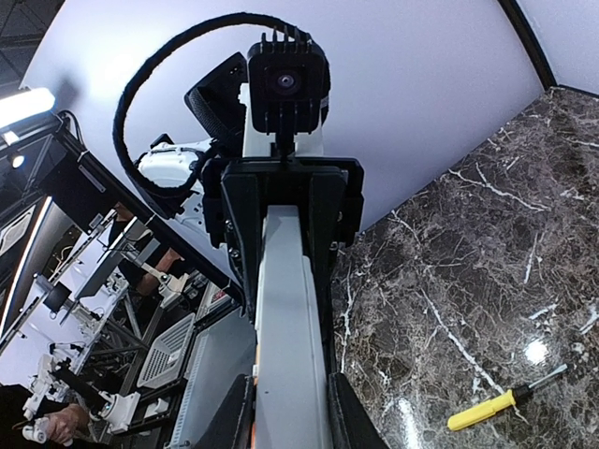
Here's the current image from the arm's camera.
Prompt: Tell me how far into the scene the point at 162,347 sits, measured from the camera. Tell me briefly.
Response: The depth of the point at 162,347 is 118.9 centimeters.

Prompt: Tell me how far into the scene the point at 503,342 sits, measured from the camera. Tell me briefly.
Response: The depth of the point at 503,342 is 31.6 centimeters.

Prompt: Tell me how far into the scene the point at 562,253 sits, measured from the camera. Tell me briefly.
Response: The depth of the point at 562,253 is 32.0 centimeters.

